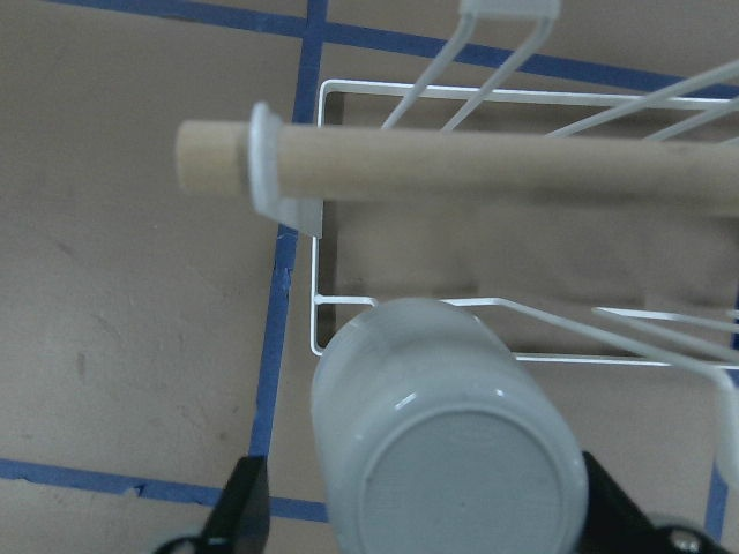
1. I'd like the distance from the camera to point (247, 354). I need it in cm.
27.0
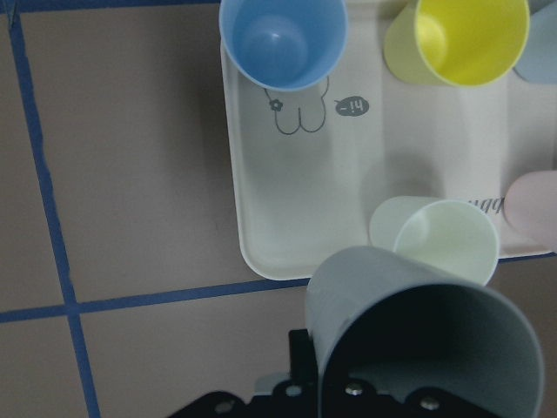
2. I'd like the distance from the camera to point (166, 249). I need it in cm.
34.2
